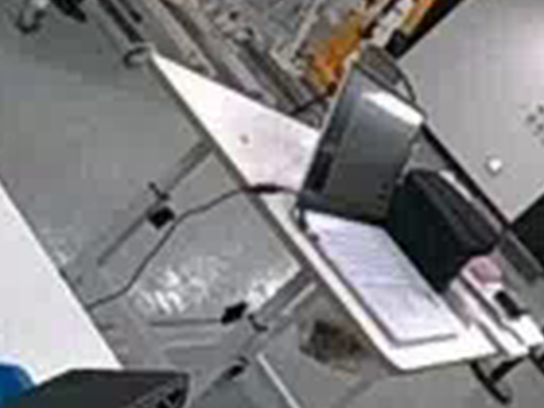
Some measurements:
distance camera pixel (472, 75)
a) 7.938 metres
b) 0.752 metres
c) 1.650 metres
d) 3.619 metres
a)
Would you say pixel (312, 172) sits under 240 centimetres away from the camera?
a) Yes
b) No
a)
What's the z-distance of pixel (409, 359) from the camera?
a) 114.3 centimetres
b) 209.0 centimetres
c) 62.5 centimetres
a)
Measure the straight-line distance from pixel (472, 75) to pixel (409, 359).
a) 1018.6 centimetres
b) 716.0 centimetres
b)
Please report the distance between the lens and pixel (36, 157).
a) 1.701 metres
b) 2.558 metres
b)
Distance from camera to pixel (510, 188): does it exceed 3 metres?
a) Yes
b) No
a)
